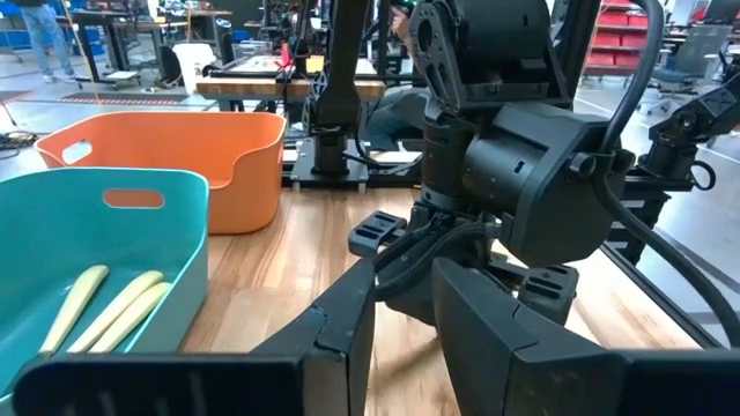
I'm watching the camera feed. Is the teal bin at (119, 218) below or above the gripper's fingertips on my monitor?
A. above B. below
A.
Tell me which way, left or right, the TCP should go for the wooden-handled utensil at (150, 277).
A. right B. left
B.
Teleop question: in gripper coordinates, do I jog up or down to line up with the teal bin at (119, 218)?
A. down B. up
A.
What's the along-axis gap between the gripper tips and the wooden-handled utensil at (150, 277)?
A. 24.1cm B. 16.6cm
A.
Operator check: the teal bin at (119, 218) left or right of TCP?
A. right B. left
B.
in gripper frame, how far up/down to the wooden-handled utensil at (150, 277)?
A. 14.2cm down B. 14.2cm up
A.
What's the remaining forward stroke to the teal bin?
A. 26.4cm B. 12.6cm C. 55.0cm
A.
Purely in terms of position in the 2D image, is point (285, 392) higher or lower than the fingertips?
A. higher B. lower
B.
